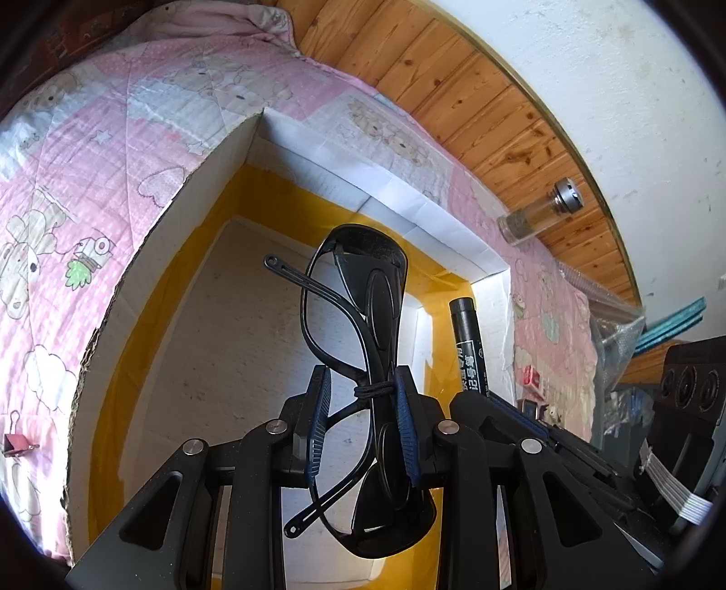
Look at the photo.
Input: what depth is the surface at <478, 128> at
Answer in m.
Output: 0.45 meters
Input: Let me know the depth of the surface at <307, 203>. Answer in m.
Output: 0.19 meters
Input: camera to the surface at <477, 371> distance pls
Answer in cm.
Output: 13 centimeters
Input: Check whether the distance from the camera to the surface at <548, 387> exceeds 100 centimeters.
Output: No
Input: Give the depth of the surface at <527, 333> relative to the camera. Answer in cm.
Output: 44 centimeters
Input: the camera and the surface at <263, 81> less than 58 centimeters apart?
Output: Yes
